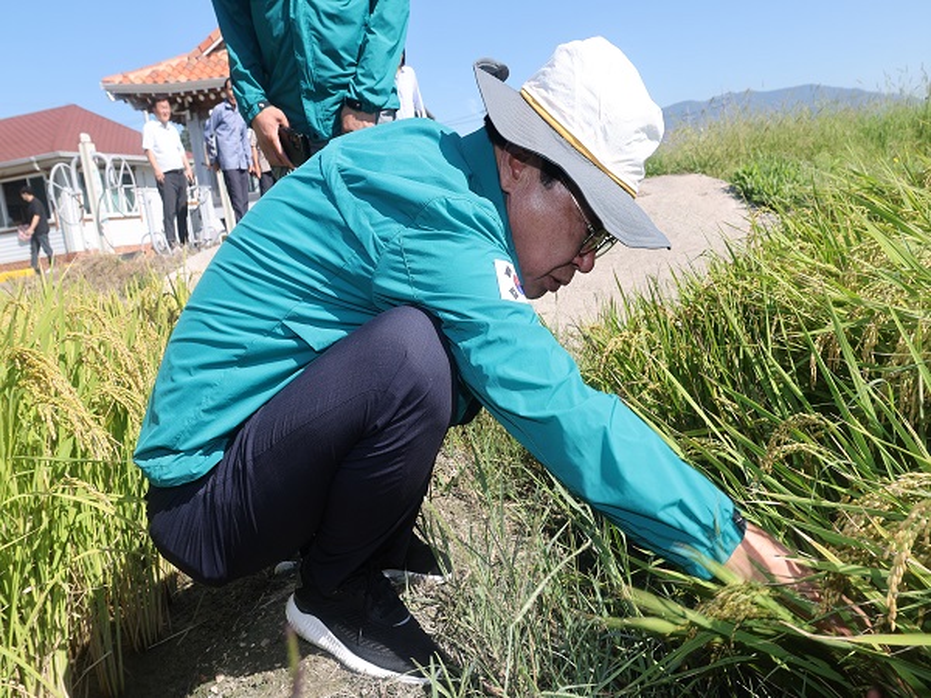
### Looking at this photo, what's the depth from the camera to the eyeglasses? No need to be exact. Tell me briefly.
1.5 metres from the camera.

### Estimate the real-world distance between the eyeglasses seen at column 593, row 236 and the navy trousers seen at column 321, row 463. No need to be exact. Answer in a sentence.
I'd say 0.4 metres.

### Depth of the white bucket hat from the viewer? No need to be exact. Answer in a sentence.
The depth is 1.5 metres.

